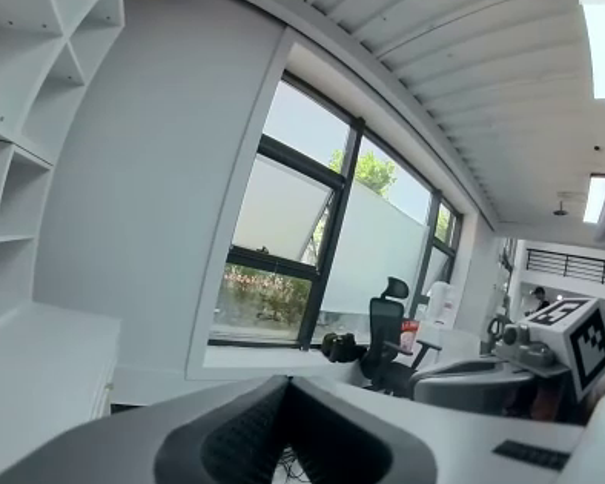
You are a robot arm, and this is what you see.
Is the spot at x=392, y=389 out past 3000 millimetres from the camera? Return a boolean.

False

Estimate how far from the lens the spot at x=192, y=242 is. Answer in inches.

About 44 inches.

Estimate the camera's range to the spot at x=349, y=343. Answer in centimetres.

About 191 centimetres.

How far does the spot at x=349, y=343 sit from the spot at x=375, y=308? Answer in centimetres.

About 39 centimetres.

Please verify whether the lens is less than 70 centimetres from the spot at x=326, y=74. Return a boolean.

False

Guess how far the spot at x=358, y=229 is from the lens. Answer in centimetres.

About 227 centimetres.

